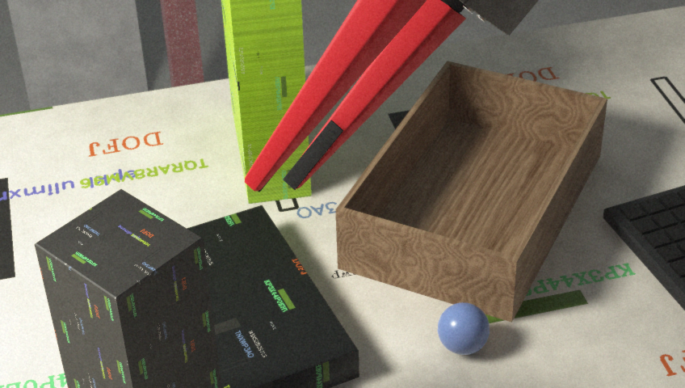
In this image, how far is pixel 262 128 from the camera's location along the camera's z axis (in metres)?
1.089

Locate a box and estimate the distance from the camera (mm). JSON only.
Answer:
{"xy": [270, 309], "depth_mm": 989}

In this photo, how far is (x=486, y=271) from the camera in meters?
0.994

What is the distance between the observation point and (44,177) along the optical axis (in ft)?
3.856

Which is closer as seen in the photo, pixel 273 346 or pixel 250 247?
pixel 273 346

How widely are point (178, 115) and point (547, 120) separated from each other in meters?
0.354

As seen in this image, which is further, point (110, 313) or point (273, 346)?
point (273, 346)

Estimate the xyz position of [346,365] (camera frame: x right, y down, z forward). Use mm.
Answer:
(3, 128, 958)

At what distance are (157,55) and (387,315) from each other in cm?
197.6

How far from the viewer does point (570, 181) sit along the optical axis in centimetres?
108.4

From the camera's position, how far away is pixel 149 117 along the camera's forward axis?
4.083 ft

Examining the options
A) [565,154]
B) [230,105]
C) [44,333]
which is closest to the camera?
[44,333]

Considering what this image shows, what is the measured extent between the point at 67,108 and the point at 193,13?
118.7 cm

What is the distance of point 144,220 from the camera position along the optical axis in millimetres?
773

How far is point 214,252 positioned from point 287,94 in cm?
14.6

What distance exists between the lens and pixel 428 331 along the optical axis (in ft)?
3.313

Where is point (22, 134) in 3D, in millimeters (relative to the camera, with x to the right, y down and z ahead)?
(-306, -57, 1228)

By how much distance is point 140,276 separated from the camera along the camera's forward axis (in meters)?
0.734
